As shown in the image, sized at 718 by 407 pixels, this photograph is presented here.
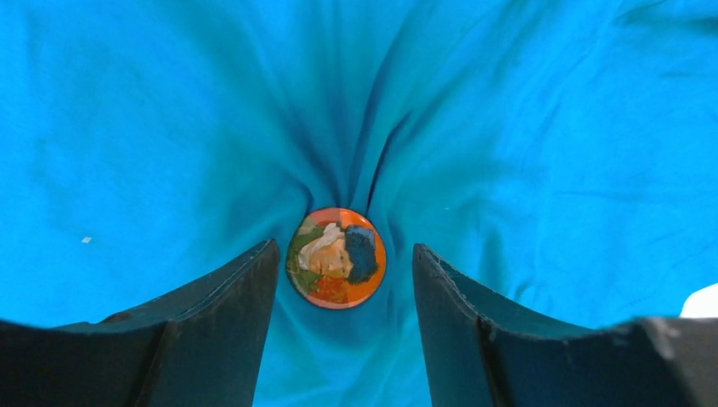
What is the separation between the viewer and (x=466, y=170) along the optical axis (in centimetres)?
16.4

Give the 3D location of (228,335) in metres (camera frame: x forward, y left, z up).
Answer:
(0.093, 0.033, -0.032)

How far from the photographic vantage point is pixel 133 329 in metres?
0.061

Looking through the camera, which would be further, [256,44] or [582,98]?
[582,98]

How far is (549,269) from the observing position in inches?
7.09

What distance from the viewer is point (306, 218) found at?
0.156 m

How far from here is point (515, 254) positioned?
175mm

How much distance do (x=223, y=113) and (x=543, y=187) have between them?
0.479ft

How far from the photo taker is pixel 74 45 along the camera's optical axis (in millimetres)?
133

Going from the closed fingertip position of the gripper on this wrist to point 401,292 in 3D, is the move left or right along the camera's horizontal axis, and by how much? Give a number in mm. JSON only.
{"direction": "right", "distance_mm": 26}

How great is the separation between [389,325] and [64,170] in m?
0.149

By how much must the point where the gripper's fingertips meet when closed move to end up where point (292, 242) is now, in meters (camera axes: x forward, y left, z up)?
(0.008, 0.022, 0.002)

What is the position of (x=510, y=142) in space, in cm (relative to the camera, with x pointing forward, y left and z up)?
(16.5, -6.9, 3.0)

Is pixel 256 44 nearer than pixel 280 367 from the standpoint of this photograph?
Yes

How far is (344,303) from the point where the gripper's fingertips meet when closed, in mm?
28

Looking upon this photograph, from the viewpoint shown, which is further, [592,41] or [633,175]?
[633,175]

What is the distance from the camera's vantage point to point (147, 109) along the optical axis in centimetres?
14.1

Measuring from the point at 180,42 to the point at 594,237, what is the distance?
0.206 m

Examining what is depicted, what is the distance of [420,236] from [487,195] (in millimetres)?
36

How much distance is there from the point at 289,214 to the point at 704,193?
211mm

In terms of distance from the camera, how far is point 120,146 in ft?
0.465

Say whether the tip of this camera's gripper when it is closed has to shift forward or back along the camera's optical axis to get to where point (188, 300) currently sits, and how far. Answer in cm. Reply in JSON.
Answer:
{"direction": "back", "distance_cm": 6.4}

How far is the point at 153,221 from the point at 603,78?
0.208 m

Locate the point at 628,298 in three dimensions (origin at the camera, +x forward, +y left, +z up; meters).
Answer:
(0.191, -0.143, -0.048)

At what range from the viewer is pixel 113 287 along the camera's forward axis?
151 mm

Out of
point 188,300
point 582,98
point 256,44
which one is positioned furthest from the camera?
point 582,98

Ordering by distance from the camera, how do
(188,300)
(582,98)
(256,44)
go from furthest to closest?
1. (582,98)
2. (256,44)
3. (188,300)
